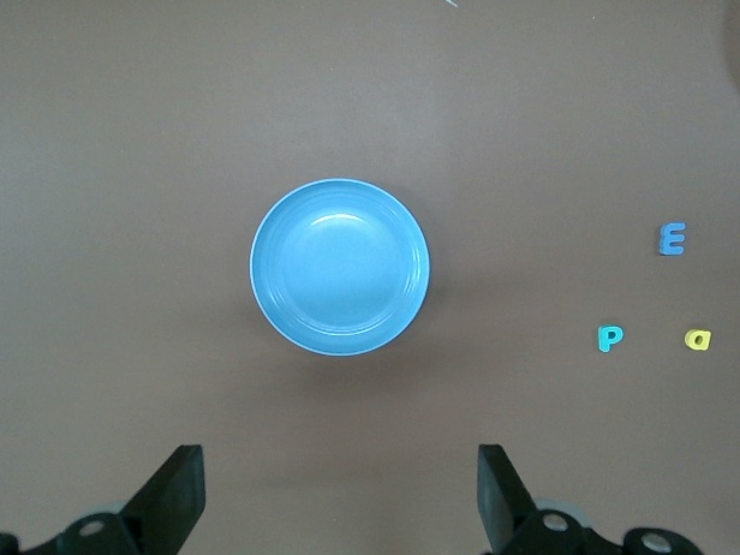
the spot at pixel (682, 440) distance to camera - 57.6 centimetres.
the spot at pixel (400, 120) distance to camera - 50.9 centimetres.
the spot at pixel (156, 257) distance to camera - 53.1 centimetres.
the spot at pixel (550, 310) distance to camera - 54.7 centimetres.
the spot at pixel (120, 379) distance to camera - 55.5 centimetres.
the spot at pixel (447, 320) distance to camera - 54.7 centimetres.
